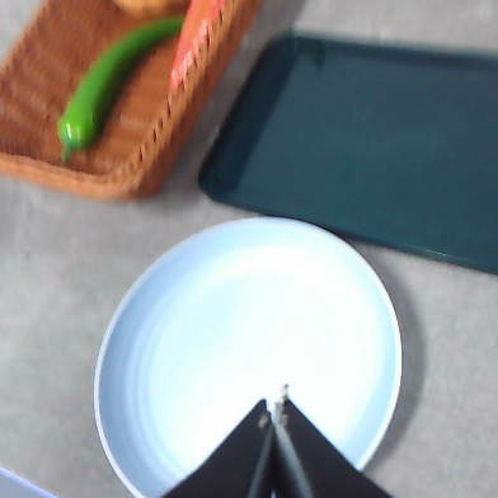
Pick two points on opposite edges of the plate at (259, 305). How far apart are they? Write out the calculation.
True size ≈ 20.1 cm
Edges: (95, 378), (397, 327)
Apparent size = sqrt((397 - 95)^2 + (378 - 327)^2) = 306 px
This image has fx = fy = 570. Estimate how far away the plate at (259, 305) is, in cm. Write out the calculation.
Depth = focal length * true size / apparent size = 570 * 20.1 / 306 = 37.4 cm
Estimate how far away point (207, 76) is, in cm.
43.4
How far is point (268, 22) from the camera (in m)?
0.495
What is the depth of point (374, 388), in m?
0.345
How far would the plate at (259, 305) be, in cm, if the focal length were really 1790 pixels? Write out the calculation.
Depth = focal length * true size / apparent size = 1790 * 20.1 / 306 = 117.6 cm
